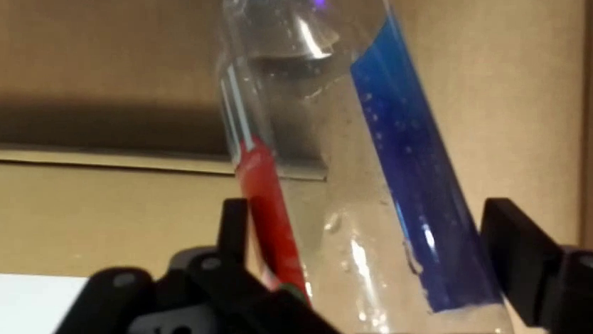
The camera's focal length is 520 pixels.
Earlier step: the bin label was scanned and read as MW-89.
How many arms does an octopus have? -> Eight arms
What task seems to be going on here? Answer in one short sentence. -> The gripper seems to be picking up or holding a clear object with blue and red parts.
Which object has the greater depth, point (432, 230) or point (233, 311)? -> Measured from the camera, the farther of point (432, 230) and point (233, 311) is point (432, 230).
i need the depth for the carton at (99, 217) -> The camera sees the carton at (99, 217) at a depth of 212 mm.
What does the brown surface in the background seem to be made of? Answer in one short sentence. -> It seems to be made of cardboard.
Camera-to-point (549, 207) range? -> Looking through the camera, point (549, 207) is about 240 mm away.
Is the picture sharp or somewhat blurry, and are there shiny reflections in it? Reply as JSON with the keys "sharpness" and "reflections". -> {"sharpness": "somewhat blurry", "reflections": true}
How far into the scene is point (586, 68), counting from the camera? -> The depth of point (586, 68) is 229 mm.
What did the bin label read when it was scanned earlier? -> MW-89
